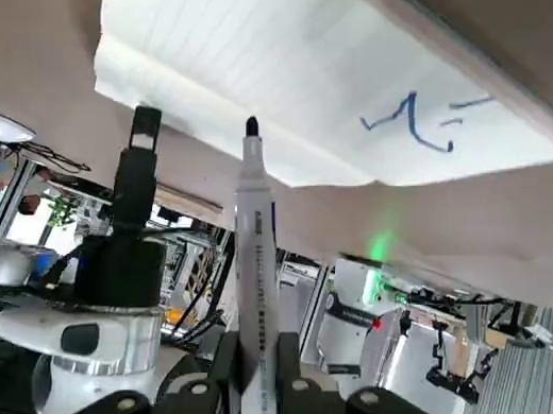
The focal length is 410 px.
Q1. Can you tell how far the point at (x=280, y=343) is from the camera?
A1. about 13.6 cm

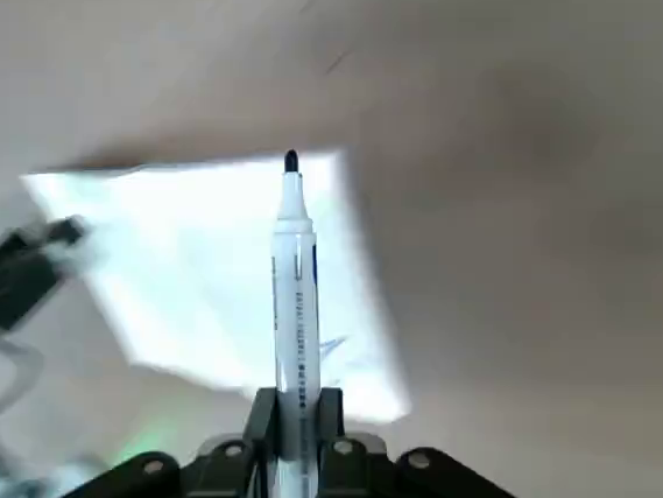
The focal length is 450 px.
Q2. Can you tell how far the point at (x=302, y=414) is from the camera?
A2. about 13.4 cm

